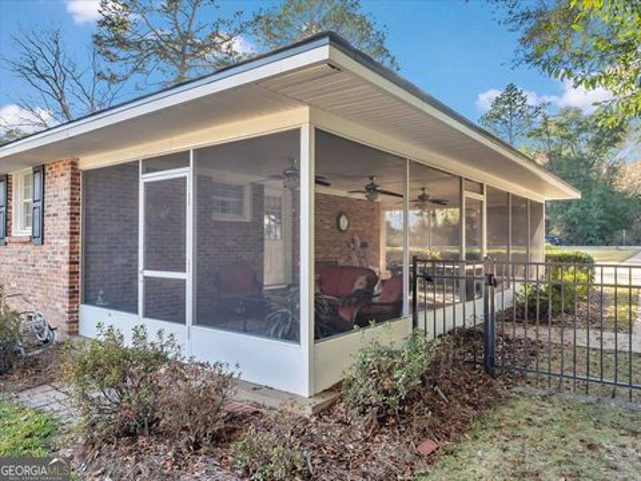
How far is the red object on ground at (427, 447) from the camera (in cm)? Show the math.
Endpoints: (417, 452), (436, 442)
Actual size ≈ 15.6 cm
Apparent size = √((436 - 417)² + (452 - 442)²) = 21 px
Focal length ≈ 420 px
Depth = focal length · actual size / apparent size = 420 · 15.6 / 21 = 312.0 cm
